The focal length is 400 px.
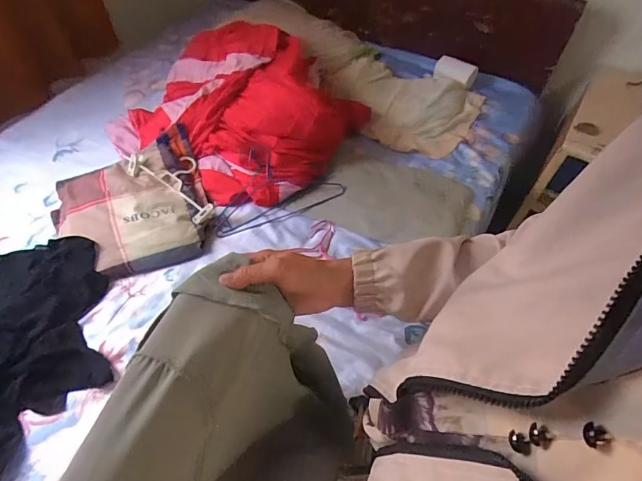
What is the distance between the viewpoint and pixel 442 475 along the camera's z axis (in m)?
0.26

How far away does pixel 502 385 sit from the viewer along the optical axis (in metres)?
0.22

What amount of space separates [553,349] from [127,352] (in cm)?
88.8

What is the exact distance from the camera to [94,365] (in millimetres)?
900

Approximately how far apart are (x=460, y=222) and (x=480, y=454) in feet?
3.26

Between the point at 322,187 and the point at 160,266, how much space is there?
47.5 centimetres

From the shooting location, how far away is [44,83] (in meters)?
1.80

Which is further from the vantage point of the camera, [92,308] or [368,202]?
[368,202]

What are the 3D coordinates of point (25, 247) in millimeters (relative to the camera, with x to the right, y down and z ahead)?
(-765, 19, 1046)

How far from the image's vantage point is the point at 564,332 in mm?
216

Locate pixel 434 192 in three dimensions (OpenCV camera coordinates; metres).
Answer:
(0.332, -0.141, 1.181)

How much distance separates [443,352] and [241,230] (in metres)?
0.87

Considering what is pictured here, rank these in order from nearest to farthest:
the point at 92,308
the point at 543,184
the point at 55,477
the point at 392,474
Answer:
the point at 392,474, the point at 55,477, the point at 92,308, the point at 543,184

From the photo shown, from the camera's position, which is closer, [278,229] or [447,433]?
[447,433]

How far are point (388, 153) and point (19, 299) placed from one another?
1047 mm

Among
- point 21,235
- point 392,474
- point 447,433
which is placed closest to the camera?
point 447,433

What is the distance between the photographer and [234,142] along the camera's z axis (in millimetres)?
1095

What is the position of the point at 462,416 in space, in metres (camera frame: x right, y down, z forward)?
(0.088, 0.110, 0.251)

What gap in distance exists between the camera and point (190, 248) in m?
1.02

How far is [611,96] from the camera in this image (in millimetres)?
1451

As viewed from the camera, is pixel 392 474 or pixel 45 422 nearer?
pixel 392 474

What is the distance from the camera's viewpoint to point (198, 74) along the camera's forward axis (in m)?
1.29

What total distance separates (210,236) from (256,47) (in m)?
0.79
